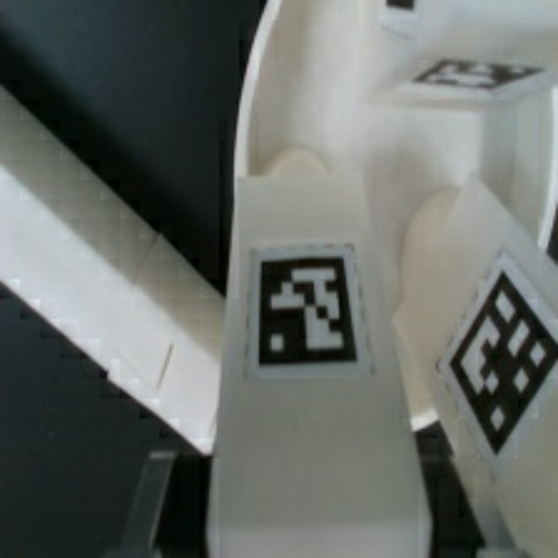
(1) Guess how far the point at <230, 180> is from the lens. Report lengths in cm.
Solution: 15.4 cm
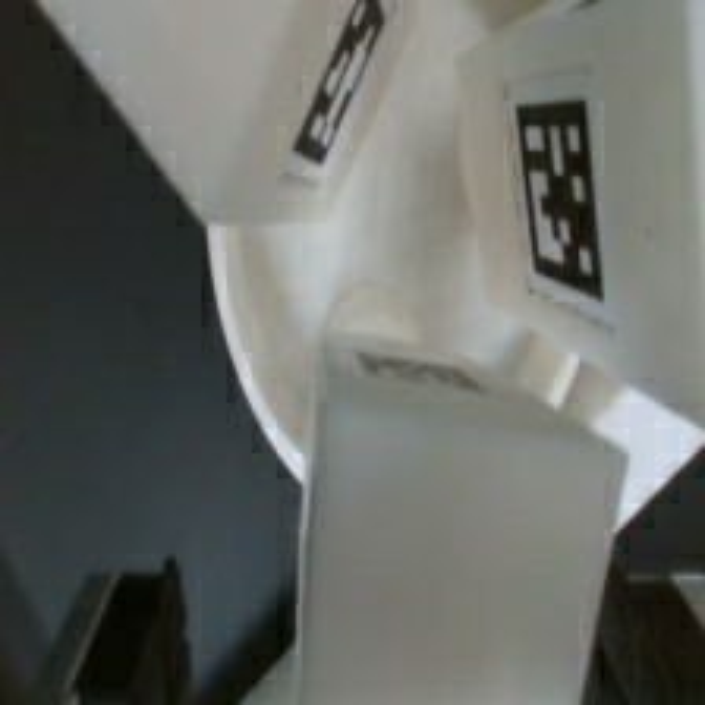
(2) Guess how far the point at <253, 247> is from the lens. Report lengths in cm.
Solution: 14.4 cm
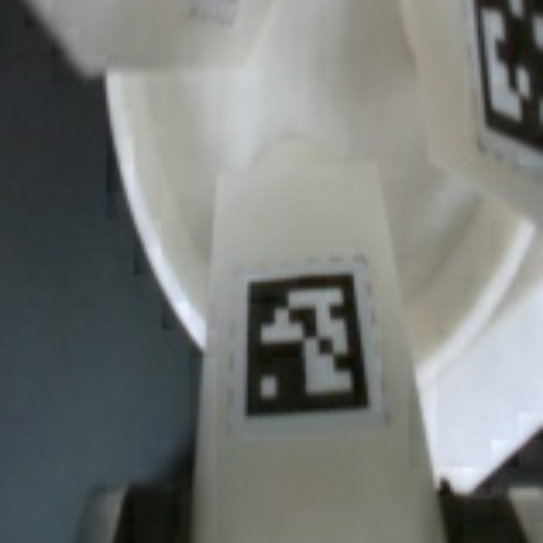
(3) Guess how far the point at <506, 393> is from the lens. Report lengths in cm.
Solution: 13.5 cm
